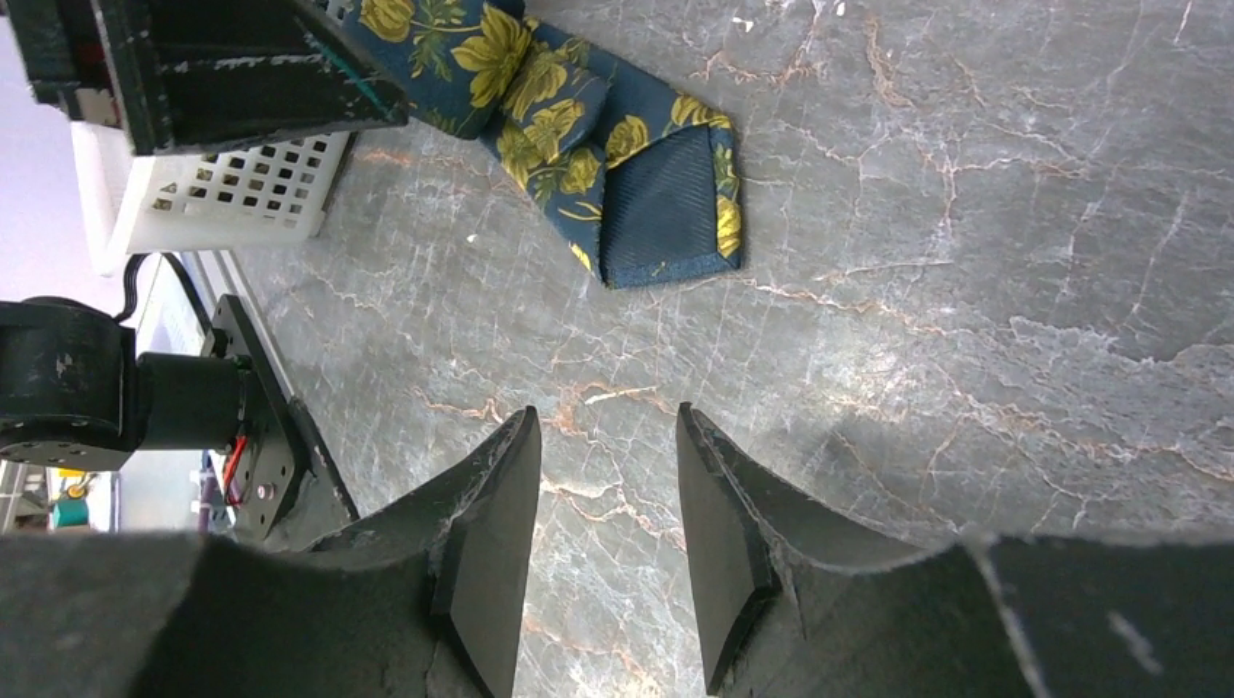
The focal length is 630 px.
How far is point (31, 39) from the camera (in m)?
0.161
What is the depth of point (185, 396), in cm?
38.7
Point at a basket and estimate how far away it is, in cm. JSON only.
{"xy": [229, 199], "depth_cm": 34.4}
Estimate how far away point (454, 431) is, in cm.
28.6
